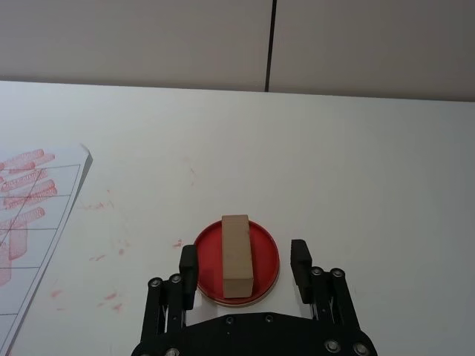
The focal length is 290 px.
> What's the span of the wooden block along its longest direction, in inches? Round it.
I'd guess 2 in.
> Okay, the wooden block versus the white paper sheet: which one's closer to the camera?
The wooden block, by the look of it.
